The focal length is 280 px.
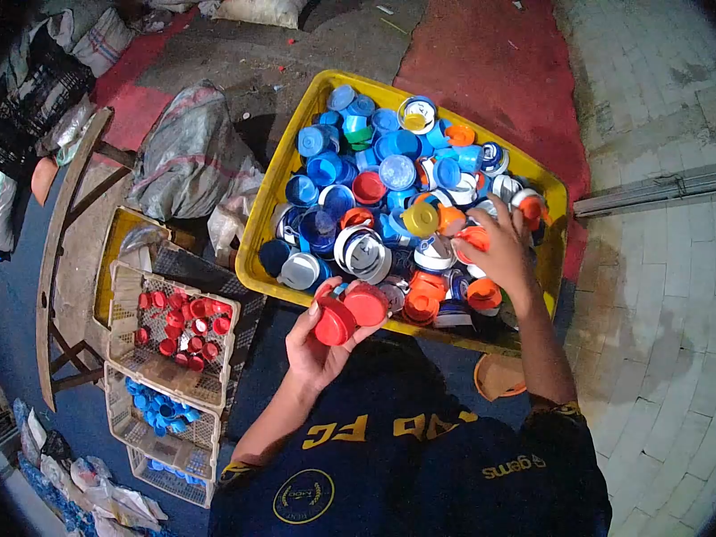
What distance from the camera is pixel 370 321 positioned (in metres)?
0.335

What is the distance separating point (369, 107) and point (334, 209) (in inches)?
8.60

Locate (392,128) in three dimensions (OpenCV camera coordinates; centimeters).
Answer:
(6.7, -28.2, 49.9)

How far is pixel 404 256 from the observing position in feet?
1.512

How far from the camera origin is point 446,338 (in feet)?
1.467

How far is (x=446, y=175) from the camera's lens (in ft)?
1.563

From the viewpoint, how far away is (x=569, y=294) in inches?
63.98

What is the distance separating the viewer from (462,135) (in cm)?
45.6

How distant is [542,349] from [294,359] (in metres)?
0.362

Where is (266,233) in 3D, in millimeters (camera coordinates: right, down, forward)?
(-156, -59, 446)

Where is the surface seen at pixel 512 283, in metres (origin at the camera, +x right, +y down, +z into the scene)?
(0.230, 0.022, 0.363)

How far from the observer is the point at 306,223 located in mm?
461

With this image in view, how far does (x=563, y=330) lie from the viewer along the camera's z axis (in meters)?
1.571

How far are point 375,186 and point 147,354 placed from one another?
996 mm

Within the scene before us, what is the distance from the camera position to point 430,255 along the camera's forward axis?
0.422 meters

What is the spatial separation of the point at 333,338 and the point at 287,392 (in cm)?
11.4
